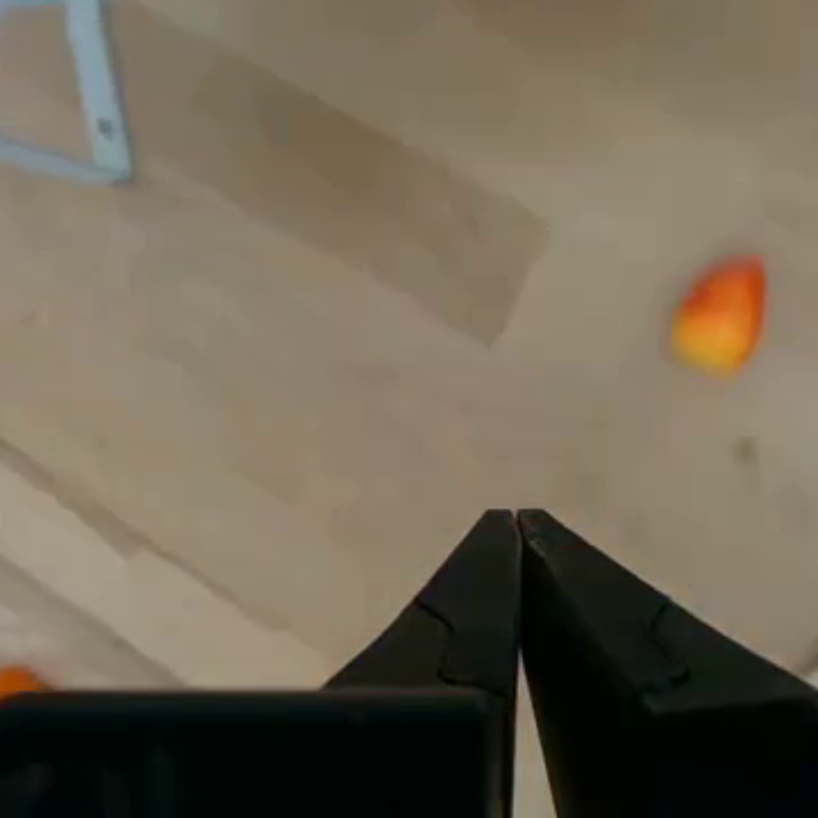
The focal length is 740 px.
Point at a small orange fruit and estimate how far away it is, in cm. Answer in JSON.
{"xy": [721, 310], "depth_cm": 21.7}
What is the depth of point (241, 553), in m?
0.30
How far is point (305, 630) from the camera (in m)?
0.30
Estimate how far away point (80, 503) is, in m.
0.32
